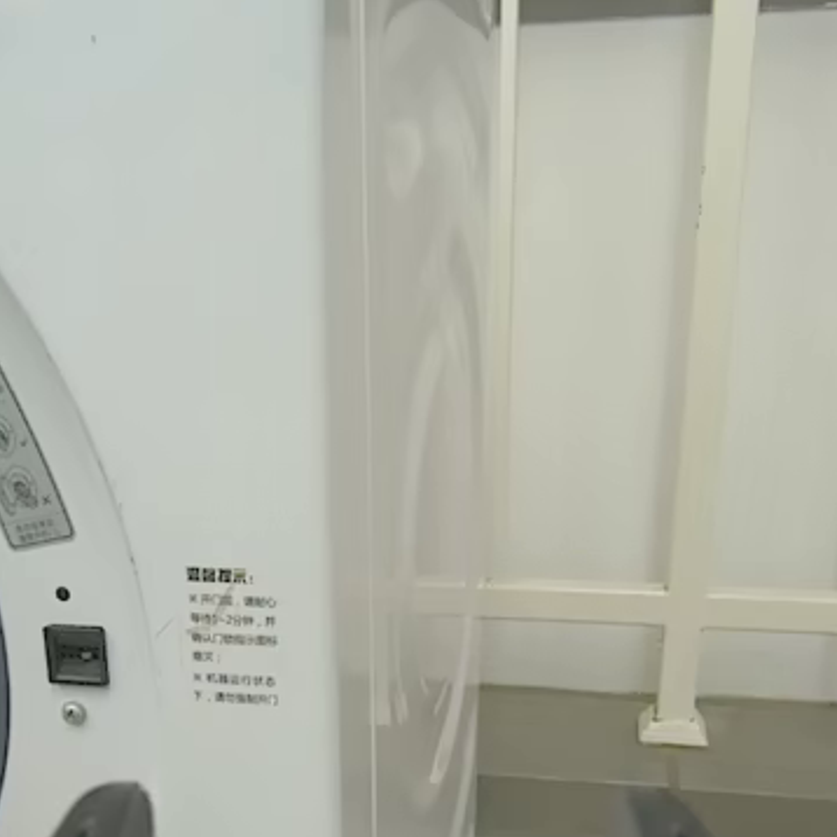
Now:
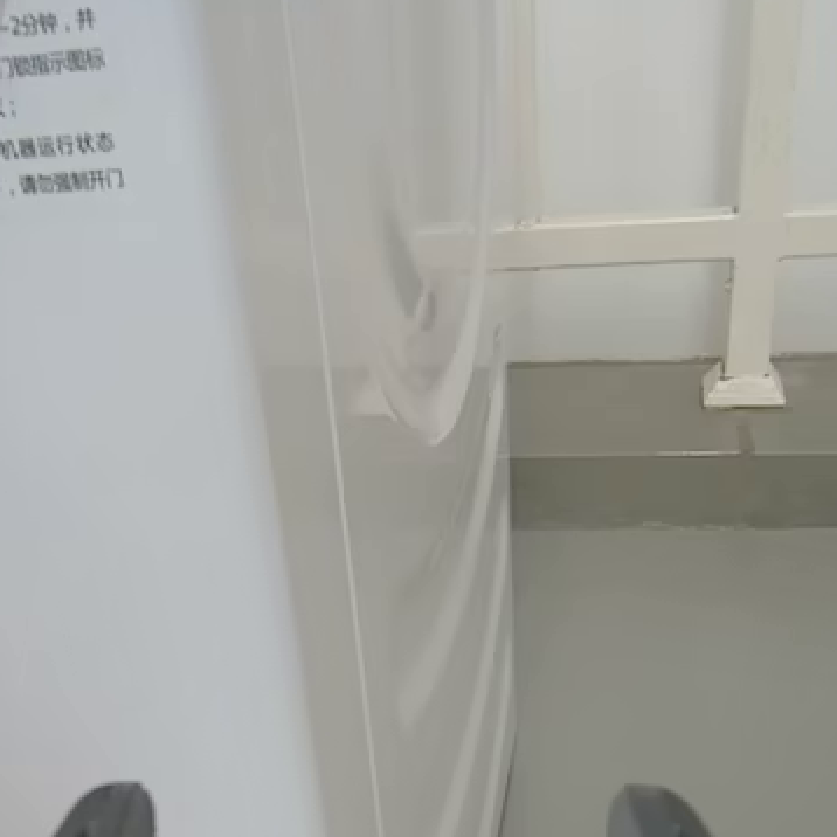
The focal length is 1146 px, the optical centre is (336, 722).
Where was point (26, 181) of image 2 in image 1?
[218, 695]
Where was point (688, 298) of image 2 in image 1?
[626, 645]
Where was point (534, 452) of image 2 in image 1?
[494, 771]
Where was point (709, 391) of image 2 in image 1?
[643, 729]
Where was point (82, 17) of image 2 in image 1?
[268, 620]
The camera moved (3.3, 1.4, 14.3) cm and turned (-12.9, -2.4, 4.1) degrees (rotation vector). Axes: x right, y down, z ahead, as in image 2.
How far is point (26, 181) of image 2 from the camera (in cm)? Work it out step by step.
Match in image 1: (218, 695)
Lens distortion: small
With the camera's turn undone = (218, 695) rotated by (12.9, 2.4, -4.1) degrees = (253, 439)
Parallax in y = 439 − 181 = 258 px
Pixels from centre = 439 − 722 = -283 px
Depth = (focal length × move down − pixels from centre × move ahead) ÷ parallax = (1146 × 1.4 − (-283) × 14.3) ÷ 258 = (1604.4 − (-4046.9)) ÷ 258 = 5651.3 ÷ 258 = 21.9 cm
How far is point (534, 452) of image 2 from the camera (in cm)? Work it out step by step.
Match in image 1: (494, 771)
Lens distortion: small
With the camera's turn undone = (494, 771) rotated by (12.9, 2.4, -4.1) degrees = (540, 497)
Parallax in y = 497 − 452 = 45 px
Pixels from centre = 497 − 722 = -225 px
Depth = (focal length × move down − pixels from centre × move ahead) ÷ parallax = (1146 × 1.4 − (-225) × 14.3) ÷ 45 = (1604.4 − (-3217.5)) ÷ 45 = 4821.9 ÷ 45 = 107.2 cm
